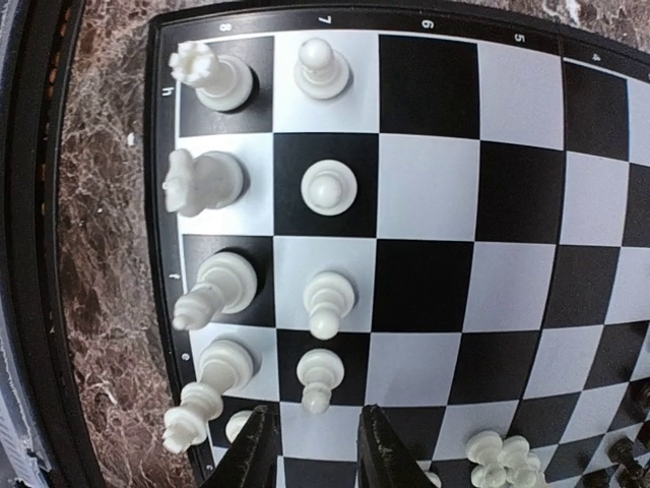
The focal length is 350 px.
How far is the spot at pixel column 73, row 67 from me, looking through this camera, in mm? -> 116 millimetres
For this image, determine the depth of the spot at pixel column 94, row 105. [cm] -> 11.9 centimetres
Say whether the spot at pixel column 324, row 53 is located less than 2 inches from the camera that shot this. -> No
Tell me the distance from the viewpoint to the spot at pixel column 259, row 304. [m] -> 0.113 metres
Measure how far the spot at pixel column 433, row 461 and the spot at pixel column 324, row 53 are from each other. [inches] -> 6.0 inches
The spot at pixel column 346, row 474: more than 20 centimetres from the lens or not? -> No
